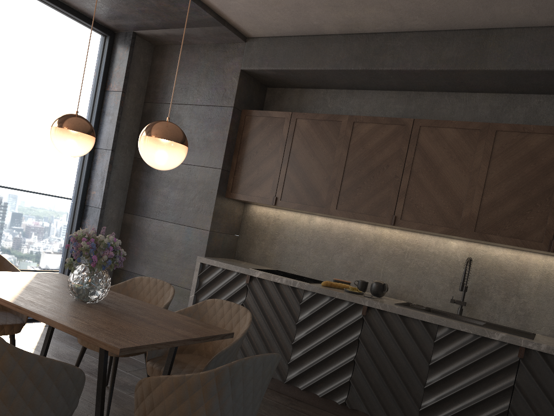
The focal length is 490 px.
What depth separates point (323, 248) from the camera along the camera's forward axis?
4.58m

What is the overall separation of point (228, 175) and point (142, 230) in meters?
1.13

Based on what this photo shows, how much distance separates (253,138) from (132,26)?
164cm

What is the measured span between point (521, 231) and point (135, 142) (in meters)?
3.83

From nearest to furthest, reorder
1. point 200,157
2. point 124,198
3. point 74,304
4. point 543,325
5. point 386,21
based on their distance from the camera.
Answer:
point 74,304 < point 543,325 < point 386,21 < point 200,157 < point 124,198

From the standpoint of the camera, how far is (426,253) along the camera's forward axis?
13.4ft

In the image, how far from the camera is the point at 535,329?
11.8 ft

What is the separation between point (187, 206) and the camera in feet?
15.9

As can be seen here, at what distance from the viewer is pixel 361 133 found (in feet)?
13.7

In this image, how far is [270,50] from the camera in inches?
181

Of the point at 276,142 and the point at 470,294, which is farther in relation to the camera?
the point at 276,142

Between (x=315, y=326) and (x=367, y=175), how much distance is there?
4.31ft

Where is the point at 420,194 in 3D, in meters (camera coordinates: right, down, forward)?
(1.13, -0.10, 3.85)

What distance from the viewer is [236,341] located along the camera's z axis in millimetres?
2657

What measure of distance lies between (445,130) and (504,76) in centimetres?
54

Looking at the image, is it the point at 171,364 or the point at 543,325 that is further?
the point at 543,325

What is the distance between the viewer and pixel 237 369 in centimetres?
180

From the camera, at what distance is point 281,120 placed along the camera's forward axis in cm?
460

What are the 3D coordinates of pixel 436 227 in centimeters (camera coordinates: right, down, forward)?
(122, 15, 375)

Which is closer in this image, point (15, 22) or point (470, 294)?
point (470, 294)

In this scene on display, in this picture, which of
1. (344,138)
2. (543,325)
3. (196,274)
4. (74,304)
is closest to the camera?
(74,304)

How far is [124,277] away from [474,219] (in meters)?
3.51

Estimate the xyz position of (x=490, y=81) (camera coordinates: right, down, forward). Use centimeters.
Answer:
(162, -95, 380)
